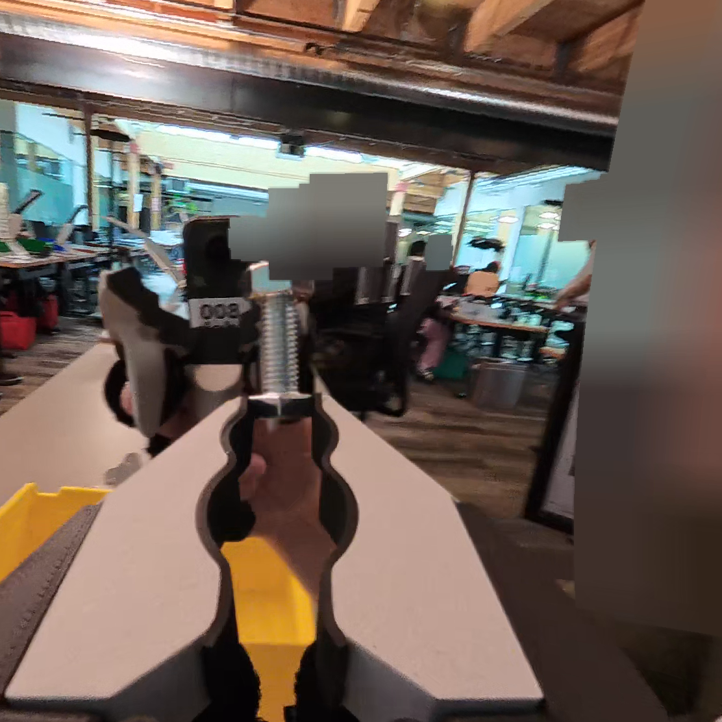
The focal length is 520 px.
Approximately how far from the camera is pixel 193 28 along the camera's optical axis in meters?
5.32

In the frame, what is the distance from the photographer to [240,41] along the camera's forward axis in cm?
545.5

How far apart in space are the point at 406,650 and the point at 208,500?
4.4cm

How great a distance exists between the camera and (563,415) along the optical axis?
31.14 inches

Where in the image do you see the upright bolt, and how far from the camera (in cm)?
[280,348], 13.3 cm

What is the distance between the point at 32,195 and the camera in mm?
4168

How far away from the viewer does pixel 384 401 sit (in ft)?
7.62

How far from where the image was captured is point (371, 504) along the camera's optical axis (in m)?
0.09

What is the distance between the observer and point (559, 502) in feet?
2.67

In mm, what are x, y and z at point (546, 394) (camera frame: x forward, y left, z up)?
(5127, -1643, -394)

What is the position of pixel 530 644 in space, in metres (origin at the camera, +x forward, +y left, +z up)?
(0.068, -0.022, -0.039)

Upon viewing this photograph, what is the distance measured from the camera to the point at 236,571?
0.51 m
